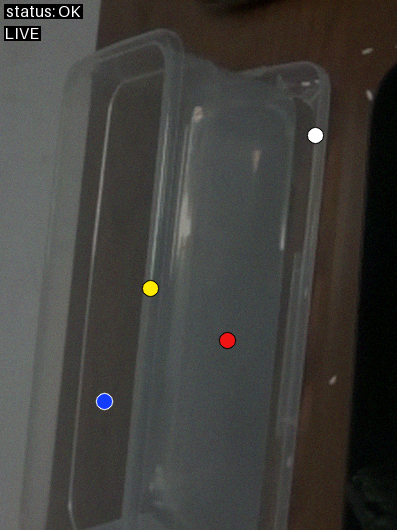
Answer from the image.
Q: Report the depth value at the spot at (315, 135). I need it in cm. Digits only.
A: 32.5
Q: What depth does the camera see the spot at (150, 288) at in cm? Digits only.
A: 27.8
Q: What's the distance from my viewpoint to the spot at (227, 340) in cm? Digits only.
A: 32.3
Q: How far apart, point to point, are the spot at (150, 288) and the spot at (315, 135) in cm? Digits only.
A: 13.2
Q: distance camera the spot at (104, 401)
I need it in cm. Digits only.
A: 41.0
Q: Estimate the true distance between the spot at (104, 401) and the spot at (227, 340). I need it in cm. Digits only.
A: 13.0
